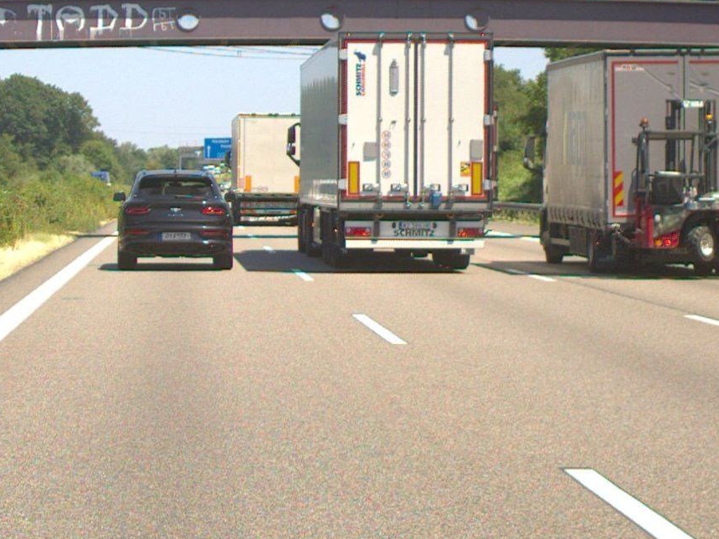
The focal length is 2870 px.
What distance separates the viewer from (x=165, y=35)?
7935cm

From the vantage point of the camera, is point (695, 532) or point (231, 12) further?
point (231, 12)

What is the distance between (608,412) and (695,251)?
26.8 m

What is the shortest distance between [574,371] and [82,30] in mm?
57387

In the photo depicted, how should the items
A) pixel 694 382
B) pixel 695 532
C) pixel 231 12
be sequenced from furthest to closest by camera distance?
pixel 231 12 > pixel 694 382 > pixel 695 532

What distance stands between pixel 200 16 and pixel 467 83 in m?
33.2

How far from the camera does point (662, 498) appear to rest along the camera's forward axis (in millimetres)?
13891

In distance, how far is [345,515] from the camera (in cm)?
1293

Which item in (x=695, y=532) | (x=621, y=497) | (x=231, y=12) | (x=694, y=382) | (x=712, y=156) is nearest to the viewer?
(x=695, y=532)

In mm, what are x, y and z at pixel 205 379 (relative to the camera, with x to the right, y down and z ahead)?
(-1149, 813, 21356)

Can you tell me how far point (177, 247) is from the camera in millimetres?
47436

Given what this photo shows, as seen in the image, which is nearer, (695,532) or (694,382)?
(695,532)

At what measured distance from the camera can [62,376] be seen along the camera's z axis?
21.8m

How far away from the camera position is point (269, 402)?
19523mm

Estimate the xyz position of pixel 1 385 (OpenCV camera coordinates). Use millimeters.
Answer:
(-2619, 844, 20890)

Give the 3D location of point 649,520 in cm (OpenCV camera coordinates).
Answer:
(128, 110, 1286)

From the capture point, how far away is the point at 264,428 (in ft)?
57.2

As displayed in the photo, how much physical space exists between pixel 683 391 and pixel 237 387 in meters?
3.20

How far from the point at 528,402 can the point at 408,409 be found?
1033 millimetres

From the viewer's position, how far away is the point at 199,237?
47.2 metres

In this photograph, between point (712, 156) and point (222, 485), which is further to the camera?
point (712, 156)

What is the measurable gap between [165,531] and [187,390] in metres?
8.05

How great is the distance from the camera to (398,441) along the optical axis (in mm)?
16474
